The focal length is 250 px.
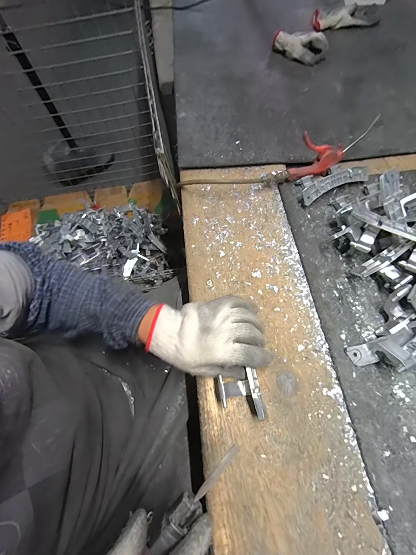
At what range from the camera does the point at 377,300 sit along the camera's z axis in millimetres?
407

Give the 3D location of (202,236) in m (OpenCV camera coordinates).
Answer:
(-0.010, -0.077, 0.464)

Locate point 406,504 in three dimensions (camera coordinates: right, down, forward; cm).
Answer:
(22.9, 26.2, 28.4)

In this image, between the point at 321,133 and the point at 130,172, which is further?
the point at 130,172

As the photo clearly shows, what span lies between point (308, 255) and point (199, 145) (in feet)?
1.144

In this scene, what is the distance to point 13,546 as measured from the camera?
0.627 ft

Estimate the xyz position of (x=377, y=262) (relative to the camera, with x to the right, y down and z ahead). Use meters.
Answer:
(0.264, -0.023, 0.389)

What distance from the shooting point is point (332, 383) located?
0.345 m

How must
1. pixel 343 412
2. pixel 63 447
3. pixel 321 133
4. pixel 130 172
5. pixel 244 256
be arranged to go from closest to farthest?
pixel 63 447 < pixel 343 412 < pixel 244 256 < pixel 321 133 < pixel 130 172

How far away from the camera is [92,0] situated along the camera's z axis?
0.779 m

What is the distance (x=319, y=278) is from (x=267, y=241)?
0.110m

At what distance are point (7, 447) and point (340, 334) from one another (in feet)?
1.361

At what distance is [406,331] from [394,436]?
0.146 meters

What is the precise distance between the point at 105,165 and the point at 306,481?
148.1 centimetres

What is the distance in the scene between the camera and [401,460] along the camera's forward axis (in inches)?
12.03

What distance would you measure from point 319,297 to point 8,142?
4.882ft

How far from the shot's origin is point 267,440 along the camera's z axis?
0.317 m

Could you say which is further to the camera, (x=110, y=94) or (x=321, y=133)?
(x=110, y=94)

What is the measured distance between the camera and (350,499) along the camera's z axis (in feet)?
0.944

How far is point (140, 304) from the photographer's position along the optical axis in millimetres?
356

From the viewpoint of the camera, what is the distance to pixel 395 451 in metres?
0.309

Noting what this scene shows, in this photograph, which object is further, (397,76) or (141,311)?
(397,76)

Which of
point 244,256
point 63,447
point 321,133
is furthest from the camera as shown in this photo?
point 321,133
